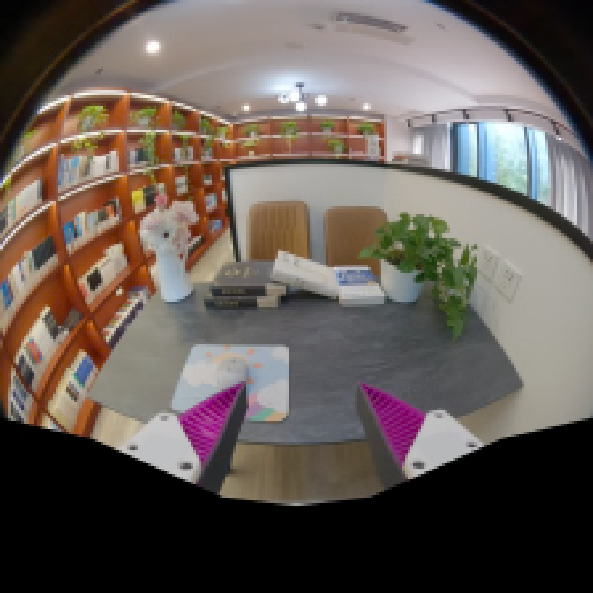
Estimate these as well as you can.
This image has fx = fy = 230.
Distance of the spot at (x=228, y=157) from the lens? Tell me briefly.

It's 156.7 in away.

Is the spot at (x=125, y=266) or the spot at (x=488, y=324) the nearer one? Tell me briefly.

The spot at (x=488, y=324) is closest.

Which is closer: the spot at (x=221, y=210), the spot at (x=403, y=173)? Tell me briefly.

The spot at (x=403, y=173) is closer to the camera.

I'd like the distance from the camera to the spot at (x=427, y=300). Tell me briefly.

27.2 in.

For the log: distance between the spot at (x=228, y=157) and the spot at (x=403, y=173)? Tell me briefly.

160.9 in

